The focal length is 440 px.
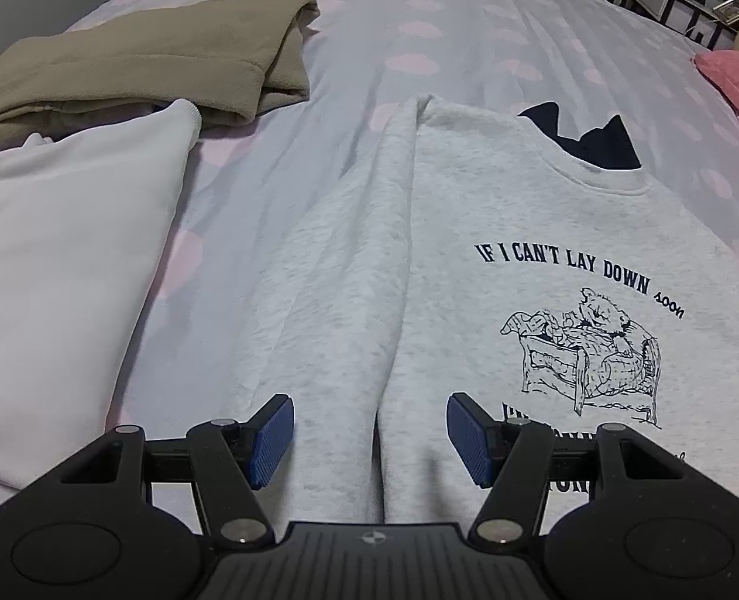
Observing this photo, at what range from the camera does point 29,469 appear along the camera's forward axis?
0.189 meters

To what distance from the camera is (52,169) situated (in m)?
0.313

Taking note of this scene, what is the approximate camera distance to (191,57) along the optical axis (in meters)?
0.378

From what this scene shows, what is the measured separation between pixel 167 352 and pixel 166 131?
0.652ft

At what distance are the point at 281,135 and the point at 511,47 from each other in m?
0.435

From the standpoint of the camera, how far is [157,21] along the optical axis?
422 millimetres

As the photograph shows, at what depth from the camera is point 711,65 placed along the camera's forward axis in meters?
0.735

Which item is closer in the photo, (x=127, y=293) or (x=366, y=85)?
(x=127, y=293)

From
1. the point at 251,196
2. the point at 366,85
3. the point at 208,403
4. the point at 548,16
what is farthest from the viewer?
the point at 548,16

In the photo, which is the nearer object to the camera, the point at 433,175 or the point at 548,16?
the point at 433,175

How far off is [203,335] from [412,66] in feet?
1.422

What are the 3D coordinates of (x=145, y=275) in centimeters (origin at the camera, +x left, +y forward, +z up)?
(16.5, 29.1, 1.8)

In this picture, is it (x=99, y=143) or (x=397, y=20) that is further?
(x=397, y=20)

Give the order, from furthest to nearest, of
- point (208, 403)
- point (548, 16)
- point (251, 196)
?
point (548, 16) → point (251, 196) → point (208, 403)

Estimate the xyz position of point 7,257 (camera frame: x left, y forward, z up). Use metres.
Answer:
(0.287, 0.256, 0.034)

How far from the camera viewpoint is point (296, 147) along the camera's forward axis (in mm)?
400

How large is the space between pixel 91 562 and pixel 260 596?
0.026 meters

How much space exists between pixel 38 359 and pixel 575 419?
1.198 feet

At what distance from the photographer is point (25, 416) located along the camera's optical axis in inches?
7.86

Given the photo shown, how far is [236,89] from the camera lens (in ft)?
1.254

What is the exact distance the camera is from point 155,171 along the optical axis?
321 millimetres

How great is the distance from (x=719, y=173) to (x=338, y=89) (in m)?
0.577

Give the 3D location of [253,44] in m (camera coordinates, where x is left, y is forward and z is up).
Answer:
(0.128, 0.407, 0.280)
